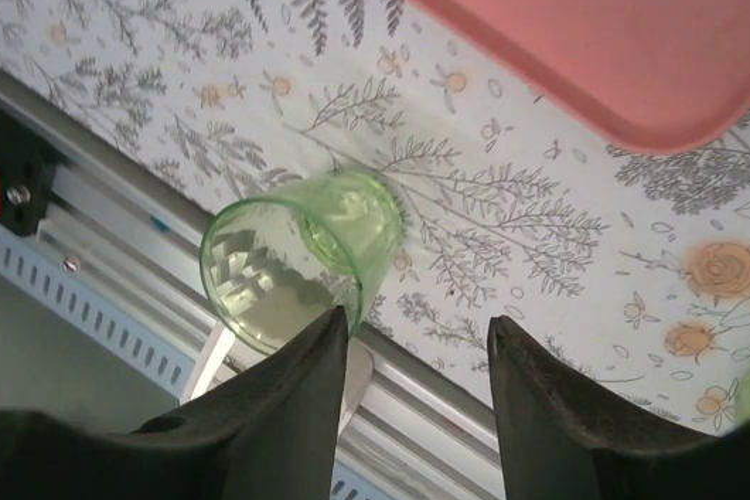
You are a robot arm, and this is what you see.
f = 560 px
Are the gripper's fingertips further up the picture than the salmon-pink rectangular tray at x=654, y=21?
no
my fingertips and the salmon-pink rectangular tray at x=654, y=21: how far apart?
15.9cm
